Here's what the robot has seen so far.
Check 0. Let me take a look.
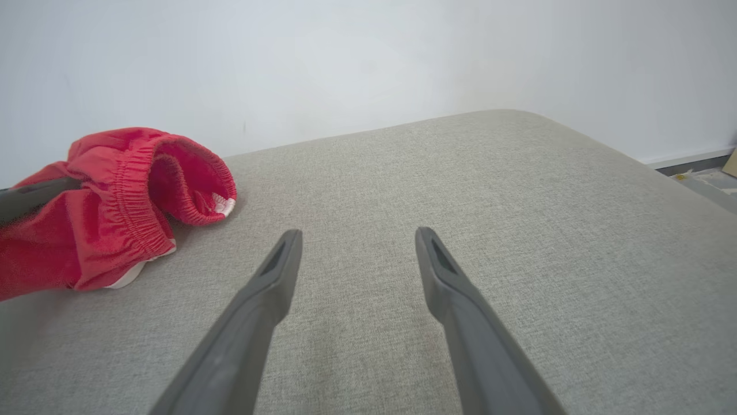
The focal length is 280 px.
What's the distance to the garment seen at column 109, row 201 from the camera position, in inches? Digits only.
6.9

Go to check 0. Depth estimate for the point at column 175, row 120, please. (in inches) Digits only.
20.6

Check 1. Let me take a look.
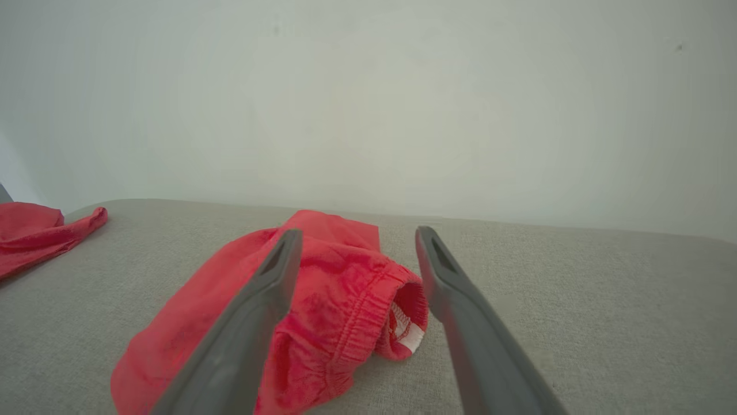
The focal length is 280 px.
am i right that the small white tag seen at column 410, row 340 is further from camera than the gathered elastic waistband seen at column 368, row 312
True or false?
True

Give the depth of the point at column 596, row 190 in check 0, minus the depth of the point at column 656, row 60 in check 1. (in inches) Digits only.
-4.7

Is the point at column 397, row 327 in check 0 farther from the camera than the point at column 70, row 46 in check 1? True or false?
False

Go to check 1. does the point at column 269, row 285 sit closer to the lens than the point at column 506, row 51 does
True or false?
True

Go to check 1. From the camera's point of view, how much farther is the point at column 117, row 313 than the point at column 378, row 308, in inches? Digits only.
4.3

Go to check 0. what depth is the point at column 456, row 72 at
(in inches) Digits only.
21.4

